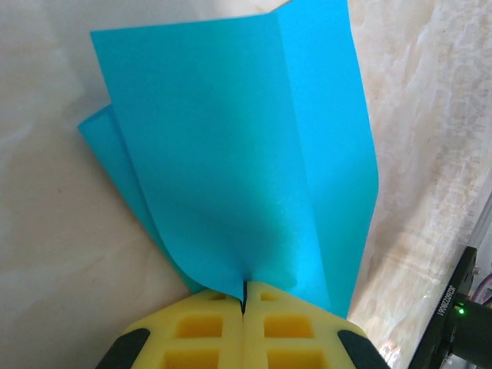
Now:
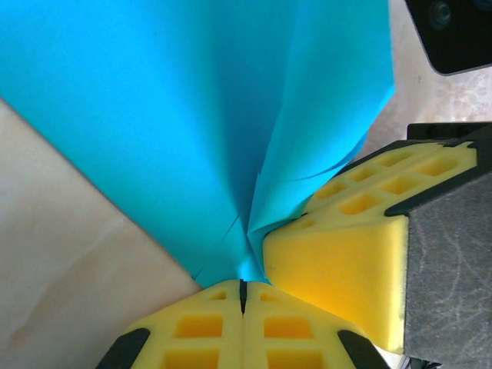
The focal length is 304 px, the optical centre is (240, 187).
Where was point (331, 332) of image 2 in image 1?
on the gripper
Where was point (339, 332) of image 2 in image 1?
on the gripper
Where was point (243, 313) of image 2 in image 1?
on the gripper
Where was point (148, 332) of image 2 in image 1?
on the gripper
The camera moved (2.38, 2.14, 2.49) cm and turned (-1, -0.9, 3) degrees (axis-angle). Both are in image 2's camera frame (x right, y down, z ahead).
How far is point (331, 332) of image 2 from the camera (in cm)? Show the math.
Match in image 1: it moves with the camera, so can't triangulate
Depth by eye ≈ 6.2 cm
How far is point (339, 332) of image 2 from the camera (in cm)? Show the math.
Match in image 1: it moves with the camera, so can't triangulate
Depth by eye ≈ 6.2 cm
